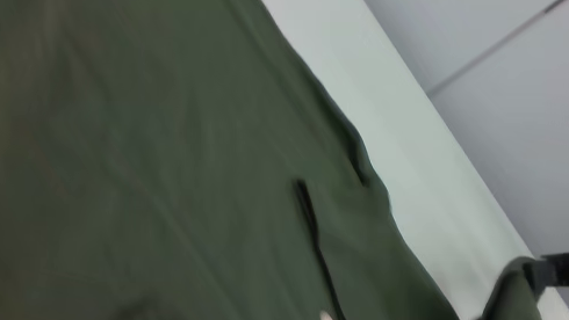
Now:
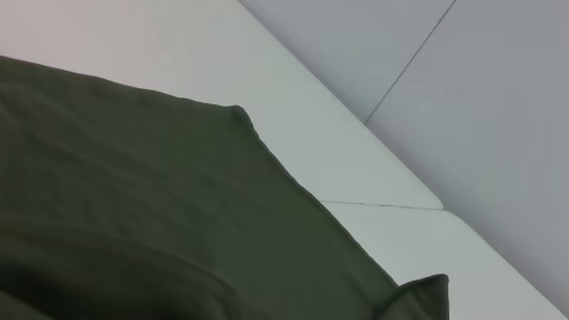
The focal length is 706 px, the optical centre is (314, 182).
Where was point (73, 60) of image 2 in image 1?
out of view
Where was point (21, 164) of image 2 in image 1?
out of view
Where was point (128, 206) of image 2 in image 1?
out of view
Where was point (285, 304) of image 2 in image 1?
[160, 9]
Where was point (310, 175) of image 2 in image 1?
out of view
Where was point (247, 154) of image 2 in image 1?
out of view
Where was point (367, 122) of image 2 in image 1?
out of view
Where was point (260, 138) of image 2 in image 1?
out of view
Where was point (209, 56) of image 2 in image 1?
out of view
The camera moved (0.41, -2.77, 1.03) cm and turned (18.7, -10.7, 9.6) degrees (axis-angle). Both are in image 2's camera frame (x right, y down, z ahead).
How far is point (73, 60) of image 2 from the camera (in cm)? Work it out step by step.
Match in image 1: out of view, so can't triangulate
Depth ≈ 58.6 cm
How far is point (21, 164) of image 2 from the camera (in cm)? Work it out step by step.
Match in image 1: out of view, so can't triangulate
Depth ≈ 41.4 cm
